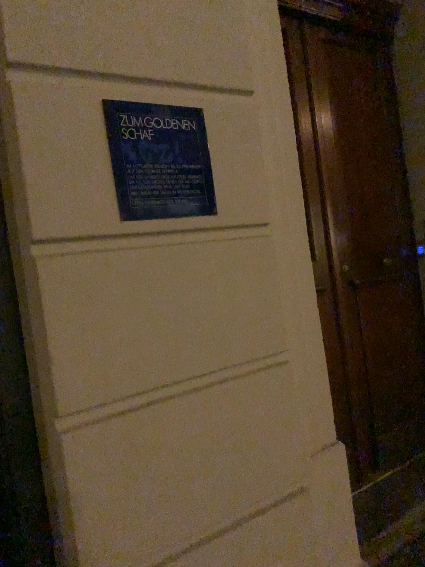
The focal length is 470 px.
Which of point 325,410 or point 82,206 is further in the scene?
point 325,410

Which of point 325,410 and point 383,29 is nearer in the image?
point 325,410

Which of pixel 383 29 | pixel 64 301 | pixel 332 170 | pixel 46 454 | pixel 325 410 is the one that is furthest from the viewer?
pixel 383 29

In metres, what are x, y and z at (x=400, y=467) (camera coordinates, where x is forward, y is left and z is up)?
(2.42, -0.97, -0.98)

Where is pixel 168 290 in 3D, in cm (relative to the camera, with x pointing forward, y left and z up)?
(116, 11, -3)

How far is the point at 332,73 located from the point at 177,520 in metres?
2.28

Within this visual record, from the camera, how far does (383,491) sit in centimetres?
227

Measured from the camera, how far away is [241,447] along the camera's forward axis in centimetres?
125

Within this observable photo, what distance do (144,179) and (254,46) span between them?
62cm

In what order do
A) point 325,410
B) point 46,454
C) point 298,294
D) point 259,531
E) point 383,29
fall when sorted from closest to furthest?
point 46,454
point 259,531
point 298,294
point 325,410
point 383,29

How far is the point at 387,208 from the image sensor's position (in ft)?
8.97

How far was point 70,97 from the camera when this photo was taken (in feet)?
3.43

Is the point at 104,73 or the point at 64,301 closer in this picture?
the point at 64,301

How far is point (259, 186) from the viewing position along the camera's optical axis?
136 cm

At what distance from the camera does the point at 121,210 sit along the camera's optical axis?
110 centimetres

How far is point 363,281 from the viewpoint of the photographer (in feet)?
8.30

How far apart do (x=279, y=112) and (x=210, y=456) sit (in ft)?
3.39

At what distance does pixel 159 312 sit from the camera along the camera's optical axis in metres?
1.14

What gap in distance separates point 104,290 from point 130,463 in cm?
40

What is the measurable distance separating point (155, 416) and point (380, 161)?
219cm

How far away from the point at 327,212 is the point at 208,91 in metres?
1.30

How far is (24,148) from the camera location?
986 millimetres

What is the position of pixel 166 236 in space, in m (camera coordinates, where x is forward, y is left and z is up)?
(1.17, 0.11, 0.10)
